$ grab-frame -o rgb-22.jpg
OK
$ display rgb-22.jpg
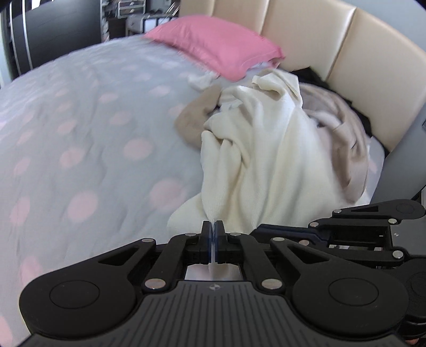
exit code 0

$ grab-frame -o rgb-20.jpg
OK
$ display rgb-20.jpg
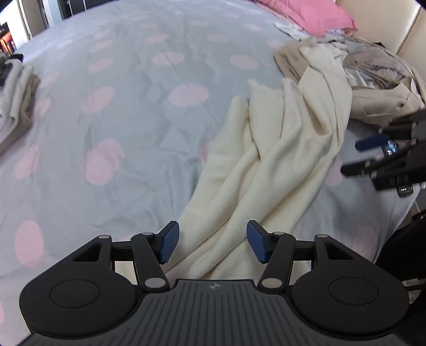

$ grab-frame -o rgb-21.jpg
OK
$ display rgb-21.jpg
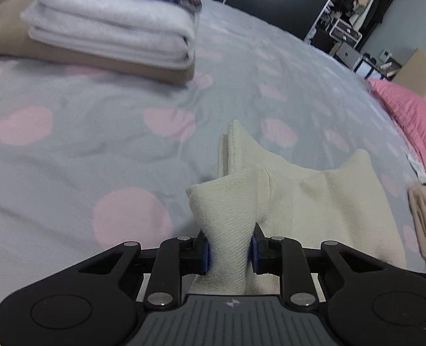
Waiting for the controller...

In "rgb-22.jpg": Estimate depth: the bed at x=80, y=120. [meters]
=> Looks like 0.472 m.
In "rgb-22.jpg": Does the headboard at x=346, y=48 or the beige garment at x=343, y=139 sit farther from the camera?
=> The headboard is the more distant one.
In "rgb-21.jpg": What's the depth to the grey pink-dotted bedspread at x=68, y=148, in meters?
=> The grey pink-dotted bedspread at x=68, y=148 sits about 0.221 m away.
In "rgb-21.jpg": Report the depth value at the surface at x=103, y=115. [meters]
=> Around 0.269 m.
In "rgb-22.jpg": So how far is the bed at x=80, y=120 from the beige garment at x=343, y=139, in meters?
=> I get 0.684 m.
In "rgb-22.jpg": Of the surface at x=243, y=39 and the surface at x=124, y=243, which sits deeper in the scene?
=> That would be the surface at x=243, y=39.
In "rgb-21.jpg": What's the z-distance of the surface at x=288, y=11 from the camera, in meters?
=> It's roughly 1.965 m from the lens.
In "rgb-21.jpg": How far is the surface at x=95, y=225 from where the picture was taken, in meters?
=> That's 0.186 m.
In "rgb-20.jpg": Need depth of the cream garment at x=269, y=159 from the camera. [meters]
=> Maybe 0.207 m.
